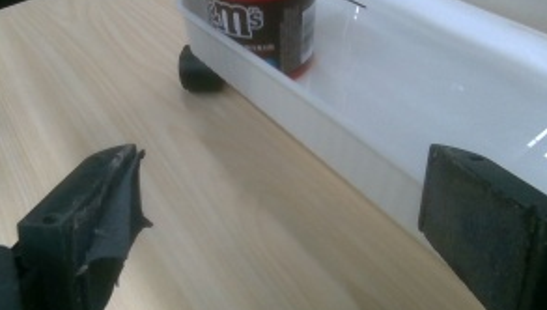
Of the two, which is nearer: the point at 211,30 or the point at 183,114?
the point at 211,30

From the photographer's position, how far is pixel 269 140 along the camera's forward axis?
0.273m

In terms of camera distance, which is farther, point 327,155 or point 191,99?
point 191,99

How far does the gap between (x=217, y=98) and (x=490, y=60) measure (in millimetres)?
185

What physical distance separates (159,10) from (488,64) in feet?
0.978

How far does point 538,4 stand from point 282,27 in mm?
184

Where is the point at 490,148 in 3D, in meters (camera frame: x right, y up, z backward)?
(0.114, 0.004, -0.223)

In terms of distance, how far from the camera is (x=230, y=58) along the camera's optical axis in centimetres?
22.8

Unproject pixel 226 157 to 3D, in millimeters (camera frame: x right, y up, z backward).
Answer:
(-31, -2, -264)

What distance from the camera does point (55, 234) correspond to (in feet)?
0.195

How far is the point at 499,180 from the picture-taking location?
0.082 meters

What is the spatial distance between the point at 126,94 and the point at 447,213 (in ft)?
0.893

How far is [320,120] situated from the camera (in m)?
0.187

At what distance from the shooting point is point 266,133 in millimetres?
278

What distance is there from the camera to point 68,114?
29.6cm

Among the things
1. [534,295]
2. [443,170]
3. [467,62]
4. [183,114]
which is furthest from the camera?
[183,114]

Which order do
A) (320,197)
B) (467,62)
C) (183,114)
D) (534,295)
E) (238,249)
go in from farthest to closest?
1. (183,114)
2. (467,62)
3. (320,197)
4. (238,249)
5. (534,295)

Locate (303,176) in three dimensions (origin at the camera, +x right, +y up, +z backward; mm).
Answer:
(18, -13, -252)

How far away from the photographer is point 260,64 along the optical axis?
205 millimetres

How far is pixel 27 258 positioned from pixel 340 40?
263mm

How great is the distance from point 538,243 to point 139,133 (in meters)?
0.254

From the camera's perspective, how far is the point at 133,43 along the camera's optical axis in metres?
0.358

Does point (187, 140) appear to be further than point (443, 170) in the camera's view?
Yes
